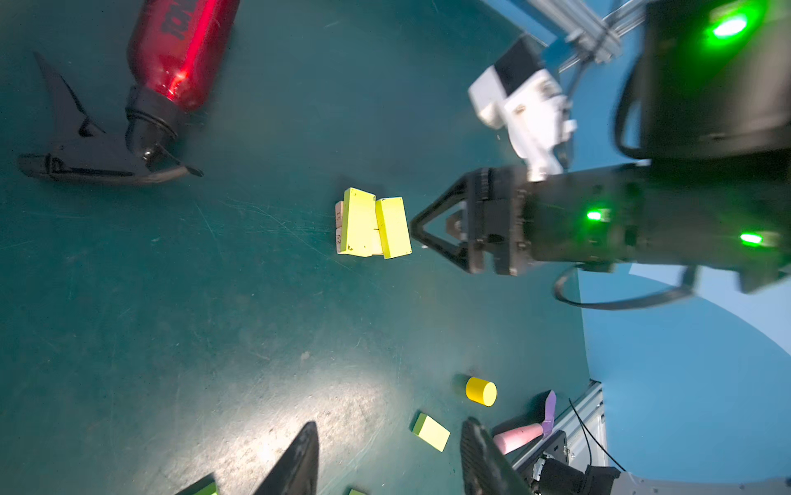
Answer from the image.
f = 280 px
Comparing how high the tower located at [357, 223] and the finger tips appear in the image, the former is higher.
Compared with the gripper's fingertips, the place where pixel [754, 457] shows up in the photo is lower.
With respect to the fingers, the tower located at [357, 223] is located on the left.
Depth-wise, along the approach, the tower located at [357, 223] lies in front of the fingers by 21cm.
